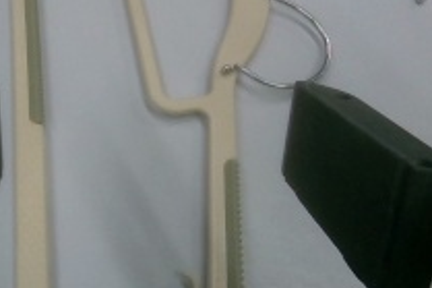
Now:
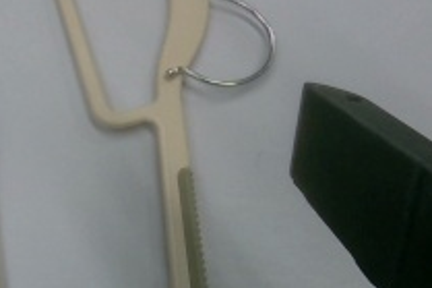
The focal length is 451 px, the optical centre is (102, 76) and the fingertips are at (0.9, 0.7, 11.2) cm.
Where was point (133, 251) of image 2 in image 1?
[175, 230]
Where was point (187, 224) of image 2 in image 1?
[228, 212]
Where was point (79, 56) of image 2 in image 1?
[140, 43]
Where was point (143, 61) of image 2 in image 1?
[201, 53]
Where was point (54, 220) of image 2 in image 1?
[105, 194]
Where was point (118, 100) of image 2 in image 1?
[174, 88]
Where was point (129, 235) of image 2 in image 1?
[173, 215]
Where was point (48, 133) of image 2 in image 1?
[105, 112]
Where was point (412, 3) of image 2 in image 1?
out of view
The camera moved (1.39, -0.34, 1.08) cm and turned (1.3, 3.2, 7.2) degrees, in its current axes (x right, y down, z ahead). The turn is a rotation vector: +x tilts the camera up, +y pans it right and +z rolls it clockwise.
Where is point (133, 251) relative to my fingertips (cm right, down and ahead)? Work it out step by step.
Match in image 1: (175, 230)
Lens distortion: small
Without the rotation = (175, 230) rotated by (-1.3, -3.2, -7.2) degrees = (169, 231)
Shift in x = 169 - 133 = 36 px
Pixels from centre = 169 - 102 = 67 px
Depth = (focal length * move right - pixels from centre * move ahead) / shift = (451 * 1.39 - 67 * 1.08) / 36 = (626.89 - 72.36) / 36 = 554.53 / 36 = 15.4 cm
Right of the camera = (x - centre x) * depth / focal length = (133 - 102) * 15.4 / 451 = 1.1 cm
Down from the camera = (y - centre y) * depth / focal length = (251 - 76) * 15.4 / 451 = 6.0 cm
From the fingertips = (right, down, depth) - fingertips = (1.1, 6.0, 15.4) - (0.9, 0.7, 11.2) = (0.2, 5.3, 4.2) cm
If I closed now, would that point be between the fingertips? no
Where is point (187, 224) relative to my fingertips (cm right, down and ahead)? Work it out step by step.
Match in image 1: (228, 212)
Lens distortion: small
Without the rotation = (228, 212) rotated by (-1.3, -3.2, -7.2) degrees = (218, 206)
Shift in x = 218 - 187 = 31 px
Pixels from centre = 218 - 102 = 116 px
Depth = (focal length * move right - pixels from centre * move ahead) / shift = (451 * 1.39 - 116 * 1.08) / 31 = (626.89 - 125.28) / 31 = 501.61 / 31 = 16.2 cm
Right of the camera = (x - centre x) * depth / focal length = (187 - 102) * 16.2 / 451 = 3.1 cm
Down from the camera = (y - centre y) * depth / focal length = (224 - 76) * 16.2 / 451 = 5.3 cm
From the fingertips = (right, down, depth) - fingertips = (3.1, 5.3, 16.2) - (0.9, 0.7, 11.2) = (2.2, 4.6, 5.0) cm
If I closed now, would that point be between the fingertips? no
